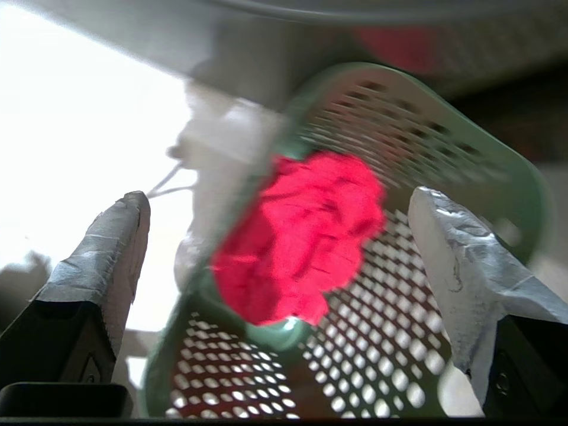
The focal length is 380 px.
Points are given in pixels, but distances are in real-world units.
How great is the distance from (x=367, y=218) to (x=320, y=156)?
11.9 centimetres

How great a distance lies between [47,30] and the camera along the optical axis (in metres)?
0.534

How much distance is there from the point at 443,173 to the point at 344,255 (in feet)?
0.648

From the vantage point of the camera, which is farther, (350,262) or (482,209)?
(350,262)

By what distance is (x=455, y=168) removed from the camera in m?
0.443

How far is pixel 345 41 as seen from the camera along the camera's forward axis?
0.319 meters

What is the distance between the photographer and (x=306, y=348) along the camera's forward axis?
0.627 metres

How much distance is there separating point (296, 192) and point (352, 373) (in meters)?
0.266

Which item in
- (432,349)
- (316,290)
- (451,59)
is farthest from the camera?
(316,290)

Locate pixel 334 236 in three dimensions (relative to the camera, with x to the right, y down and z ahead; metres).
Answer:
(0.076, 0.036, 0.593)

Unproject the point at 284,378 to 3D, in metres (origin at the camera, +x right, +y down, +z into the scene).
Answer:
(0.000, 0.252, 0.578)

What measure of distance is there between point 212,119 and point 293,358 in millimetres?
411

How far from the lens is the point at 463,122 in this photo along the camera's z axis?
356 millimetres

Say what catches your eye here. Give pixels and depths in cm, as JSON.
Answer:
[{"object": "basket", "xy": [461, 148], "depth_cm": 39.9}]

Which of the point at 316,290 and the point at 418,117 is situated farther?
the point at 316,290

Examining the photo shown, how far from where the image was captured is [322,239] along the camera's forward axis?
59.0cm

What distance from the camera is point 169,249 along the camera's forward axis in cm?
61.1

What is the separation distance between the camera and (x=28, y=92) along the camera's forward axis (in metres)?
0.535
